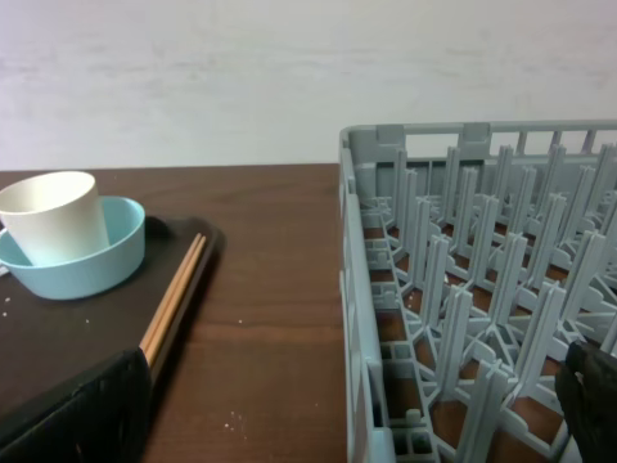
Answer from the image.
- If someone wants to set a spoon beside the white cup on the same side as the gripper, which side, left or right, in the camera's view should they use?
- Right
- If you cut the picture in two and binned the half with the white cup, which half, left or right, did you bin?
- Left
